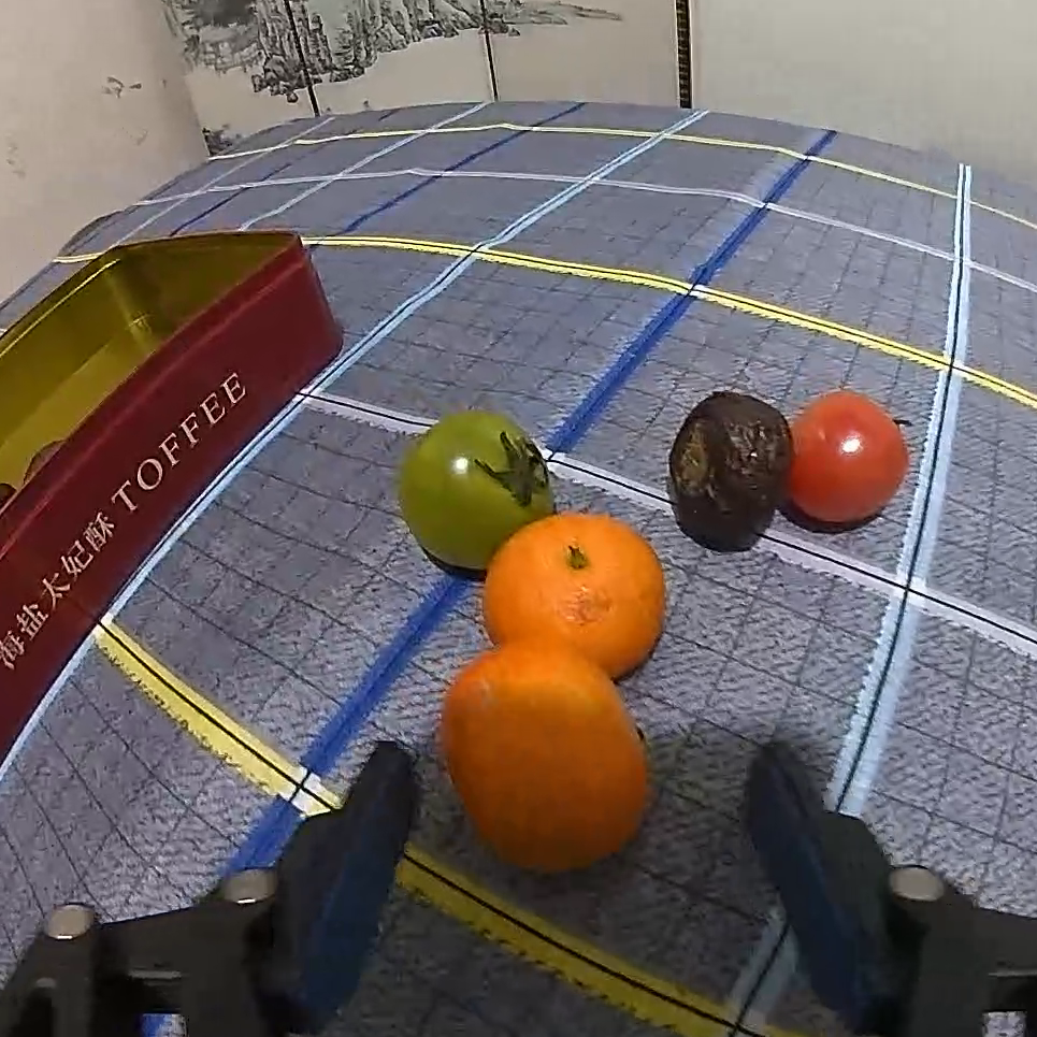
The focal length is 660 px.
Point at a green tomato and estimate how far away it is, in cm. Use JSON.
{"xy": [467, 490], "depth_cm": 14.2}
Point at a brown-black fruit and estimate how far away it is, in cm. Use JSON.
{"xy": [728, 471], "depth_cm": 14.3}
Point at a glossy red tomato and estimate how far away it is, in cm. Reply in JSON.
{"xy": [849, 458], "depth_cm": 14.5}
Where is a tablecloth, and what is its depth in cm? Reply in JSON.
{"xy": [801, 264], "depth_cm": 24.8}
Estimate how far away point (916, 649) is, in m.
0.140
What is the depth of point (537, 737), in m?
0.097
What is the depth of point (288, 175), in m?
0.423
